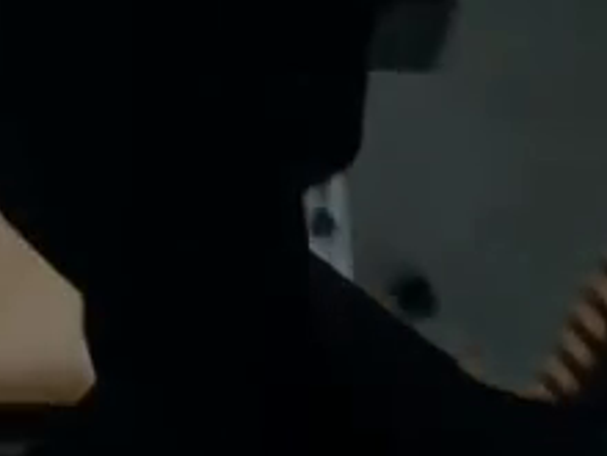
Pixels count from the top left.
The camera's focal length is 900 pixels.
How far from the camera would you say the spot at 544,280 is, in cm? 163.5 cm
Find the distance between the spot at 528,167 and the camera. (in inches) 58.4 in
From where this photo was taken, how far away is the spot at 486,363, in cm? 170.0 cm
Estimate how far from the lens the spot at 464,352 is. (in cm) 166.3 cm
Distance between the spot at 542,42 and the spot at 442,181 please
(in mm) 256 mm
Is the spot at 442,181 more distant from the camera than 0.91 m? yes
